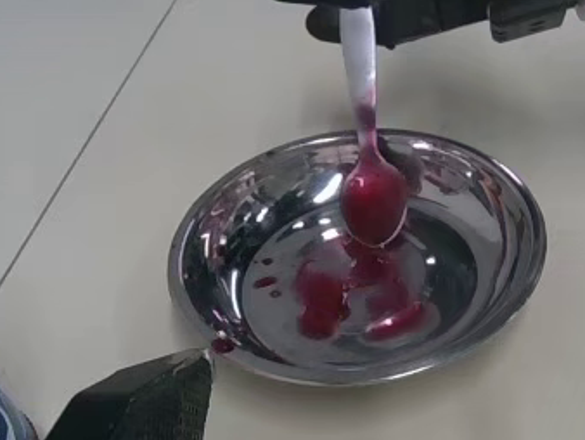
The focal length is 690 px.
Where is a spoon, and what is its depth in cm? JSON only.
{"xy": [376, 191], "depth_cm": 26.7}
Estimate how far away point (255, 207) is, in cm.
28.8
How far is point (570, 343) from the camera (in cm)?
24.4
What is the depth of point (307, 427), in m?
0.230
